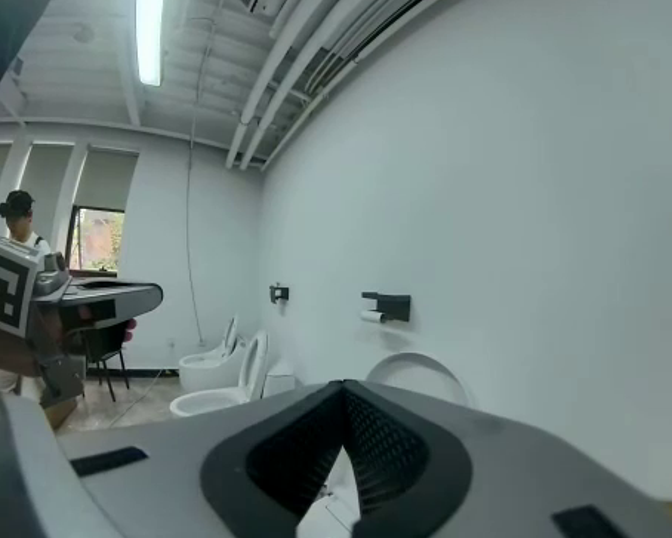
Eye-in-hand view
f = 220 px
### Find out if point x=333, y=191 is farther than 2 feet from the camera
Yes or no?
Yes

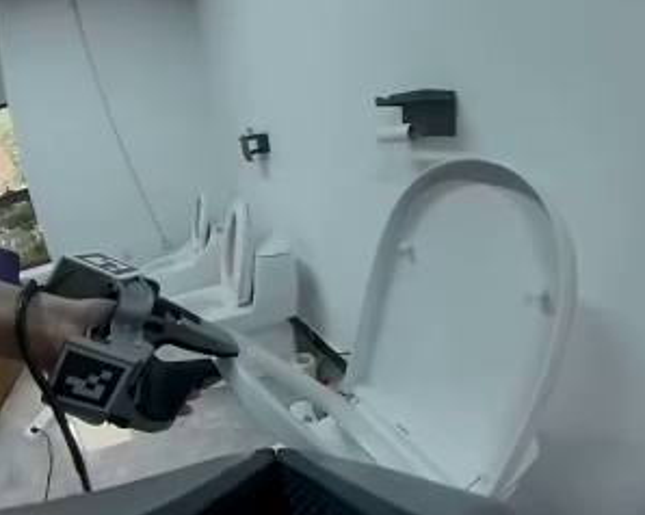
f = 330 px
### Find out if point x=113, y=161 is farther than 11 feet from the camera
Yes or no?
No

